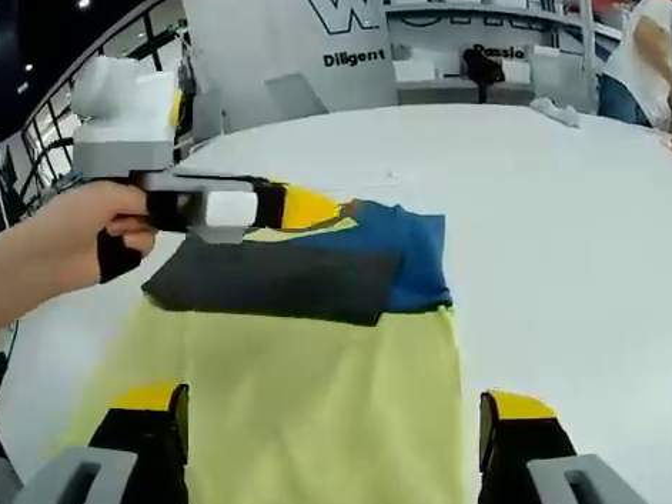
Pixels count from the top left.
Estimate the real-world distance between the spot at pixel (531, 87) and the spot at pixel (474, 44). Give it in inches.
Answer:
approx. 28.7 in
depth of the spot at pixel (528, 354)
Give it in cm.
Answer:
approx. 18.6 cm
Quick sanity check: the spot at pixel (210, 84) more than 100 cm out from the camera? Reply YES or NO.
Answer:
YES
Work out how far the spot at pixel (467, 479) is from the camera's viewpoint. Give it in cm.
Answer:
approx. 13.0 cm
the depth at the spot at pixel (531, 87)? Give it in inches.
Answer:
approx. 59.3 in
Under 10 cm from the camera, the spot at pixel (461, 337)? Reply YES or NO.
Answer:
NO
